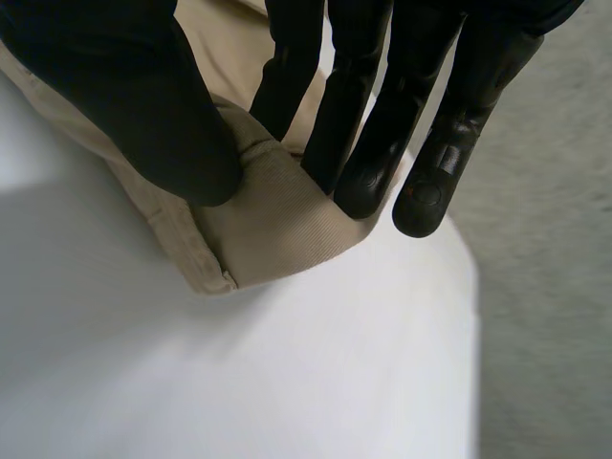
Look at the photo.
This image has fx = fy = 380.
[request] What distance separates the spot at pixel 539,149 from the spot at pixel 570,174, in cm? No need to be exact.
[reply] 6
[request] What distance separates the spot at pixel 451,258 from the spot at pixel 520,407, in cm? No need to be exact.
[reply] 41
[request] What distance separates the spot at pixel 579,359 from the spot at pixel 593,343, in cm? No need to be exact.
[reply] 4
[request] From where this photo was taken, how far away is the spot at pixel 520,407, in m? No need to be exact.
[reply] 0.76
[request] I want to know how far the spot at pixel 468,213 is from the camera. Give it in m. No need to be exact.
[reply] 0.66
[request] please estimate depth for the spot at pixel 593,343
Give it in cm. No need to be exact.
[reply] 65
